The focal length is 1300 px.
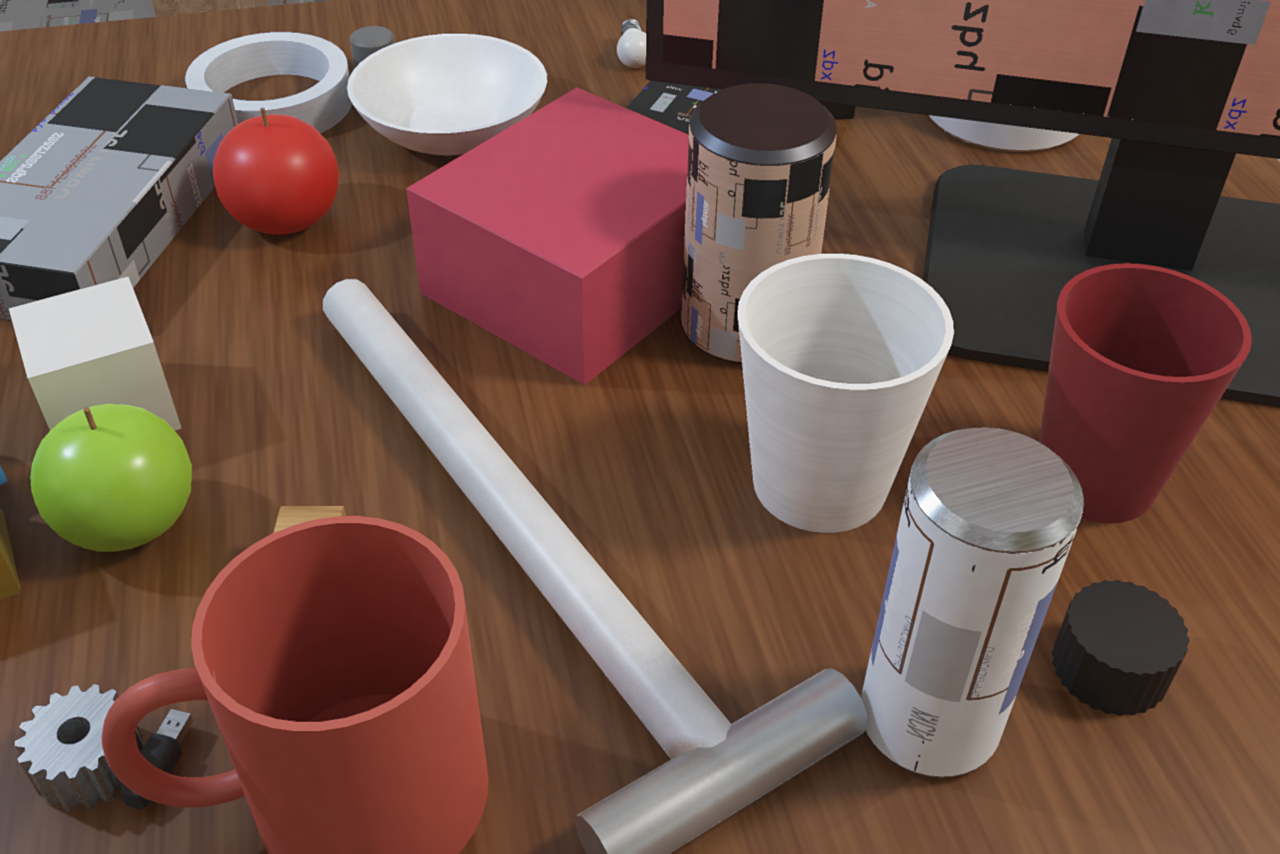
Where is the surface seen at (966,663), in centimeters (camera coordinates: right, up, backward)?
(10.7, -7.7, -42.5)

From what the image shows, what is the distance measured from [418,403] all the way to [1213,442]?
1.211 feet

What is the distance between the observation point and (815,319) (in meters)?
0.56

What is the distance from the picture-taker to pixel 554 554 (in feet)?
1.71

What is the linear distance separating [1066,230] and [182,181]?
48.6 centimetres

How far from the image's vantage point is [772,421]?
523 mm

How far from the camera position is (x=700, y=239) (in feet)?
1.98

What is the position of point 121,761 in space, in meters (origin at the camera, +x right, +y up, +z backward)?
(-0.165, -0.106, -0.412)

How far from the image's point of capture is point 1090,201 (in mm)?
732

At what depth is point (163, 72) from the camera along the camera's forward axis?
2.779 ft

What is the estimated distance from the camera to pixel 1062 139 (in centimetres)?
78.4

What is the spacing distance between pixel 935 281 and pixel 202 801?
17.12 inches

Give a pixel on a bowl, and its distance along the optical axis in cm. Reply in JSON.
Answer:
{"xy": [446, 91], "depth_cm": 81.9}

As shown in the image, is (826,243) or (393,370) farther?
(826,243)

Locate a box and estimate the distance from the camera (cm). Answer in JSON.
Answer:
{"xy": [560, 232], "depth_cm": 61.0}

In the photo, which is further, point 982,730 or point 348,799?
point 982,730

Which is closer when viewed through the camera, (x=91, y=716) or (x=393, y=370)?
(x=91, y=716)

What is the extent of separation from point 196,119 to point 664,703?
1.503 ft

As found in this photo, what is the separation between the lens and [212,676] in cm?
40.1
